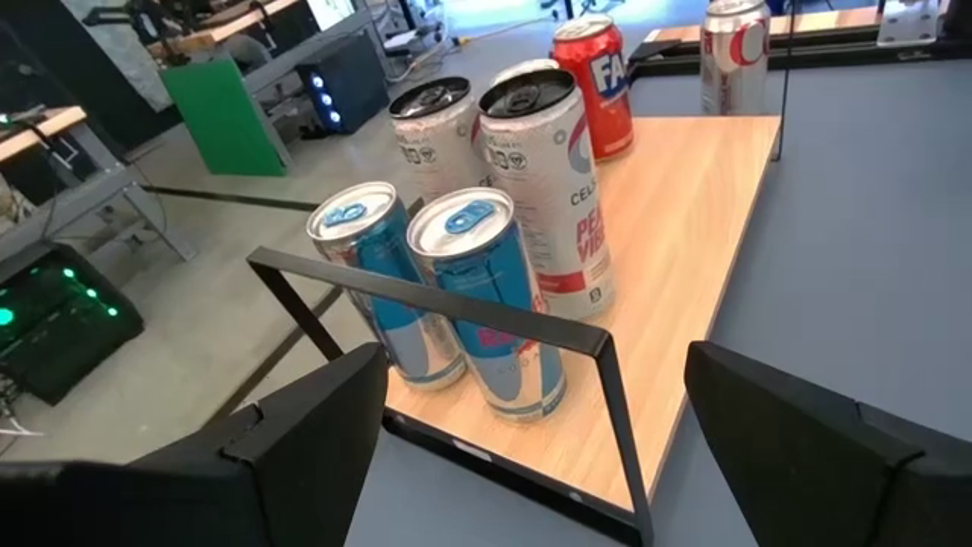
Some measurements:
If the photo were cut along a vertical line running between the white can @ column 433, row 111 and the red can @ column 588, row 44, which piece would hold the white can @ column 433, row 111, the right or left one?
Left.
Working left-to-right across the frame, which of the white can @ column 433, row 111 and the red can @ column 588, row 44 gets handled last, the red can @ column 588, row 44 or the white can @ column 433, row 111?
The red can.
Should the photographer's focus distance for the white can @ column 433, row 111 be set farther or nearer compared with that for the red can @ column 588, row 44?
Nearer.
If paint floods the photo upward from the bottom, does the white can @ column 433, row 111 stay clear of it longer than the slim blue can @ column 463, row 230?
Yes.
